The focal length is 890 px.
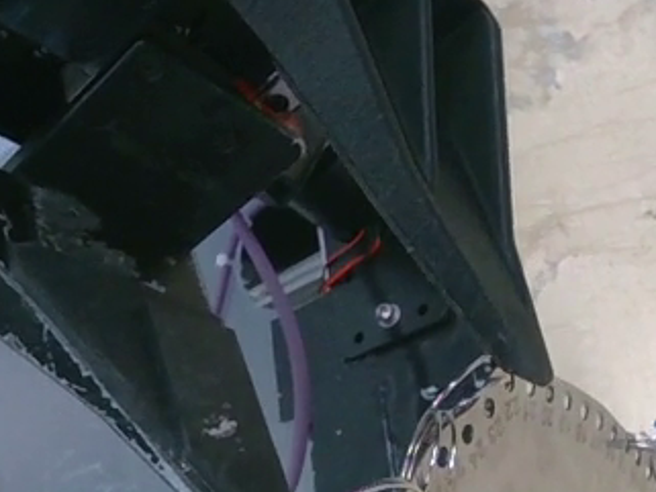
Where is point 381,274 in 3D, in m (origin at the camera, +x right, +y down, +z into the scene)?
(0.029, 0.016, 0.484)

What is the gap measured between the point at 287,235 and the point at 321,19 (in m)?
0.41

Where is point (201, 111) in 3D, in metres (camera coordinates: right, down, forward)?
(-0.025, -0.026, 0.180)

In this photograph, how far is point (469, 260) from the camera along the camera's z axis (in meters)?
0.14

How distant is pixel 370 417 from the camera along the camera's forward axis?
45.4cm

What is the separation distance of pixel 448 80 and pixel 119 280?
0.08 m

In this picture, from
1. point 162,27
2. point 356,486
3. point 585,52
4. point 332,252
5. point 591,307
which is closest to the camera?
point 162,27

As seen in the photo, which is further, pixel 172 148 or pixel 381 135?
pixel 172 148

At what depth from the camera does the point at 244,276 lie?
55.4 cm

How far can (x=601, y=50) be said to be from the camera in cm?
46.9

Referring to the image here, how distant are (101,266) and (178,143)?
30 millimetres

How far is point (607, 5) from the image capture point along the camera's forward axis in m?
0.48

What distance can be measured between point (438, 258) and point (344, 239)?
368 mm

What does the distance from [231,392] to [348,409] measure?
0.925 feet

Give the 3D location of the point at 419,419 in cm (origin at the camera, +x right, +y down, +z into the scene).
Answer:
(4.6, 8.7, 43.8)

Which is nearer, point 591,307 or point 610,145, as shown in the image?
point 591,307

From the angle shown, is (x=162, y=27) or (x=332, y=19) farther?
(x=162, y=27)

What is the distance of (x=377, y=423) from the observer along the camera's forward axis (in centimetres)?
45.0

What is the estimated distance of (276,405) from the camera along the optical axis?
49.6cm

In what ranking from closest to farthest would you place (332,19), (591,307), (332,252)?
(332,19), (591,307), (332,252)

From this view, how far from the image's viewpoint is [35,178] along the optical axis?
0.602 ft

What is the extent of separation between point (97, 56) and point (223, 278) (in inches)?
15.72

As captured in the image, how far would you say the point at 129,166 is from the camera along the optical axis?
187 mm
